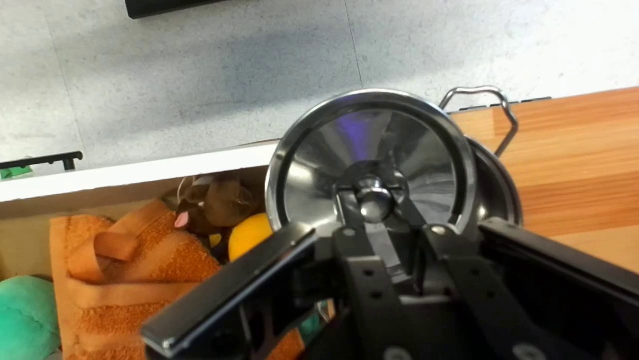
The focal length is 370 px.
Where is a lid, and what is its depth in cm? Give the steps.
Position in the image: (380, 125)
Endpoints: (270, 165), (473, 157)
Size in pixels = √((473 - 270)² + (165 - 157)²) = 203 px
True size ≈ 9.3 cm
Depth = focal length × true size / size in pixels = 370 × 9.3 / 203 = 17.0 cm
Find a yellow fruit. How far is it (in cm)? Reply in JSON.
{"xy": [251, 231], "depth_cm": 26.5}
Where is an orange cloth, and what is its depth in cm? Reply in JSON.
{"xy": [130, 264], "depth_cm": 24.4}
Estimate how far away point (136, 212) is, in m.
0.273
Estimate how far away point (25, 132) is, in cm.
89.8
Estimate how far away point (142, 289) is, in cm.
23.2
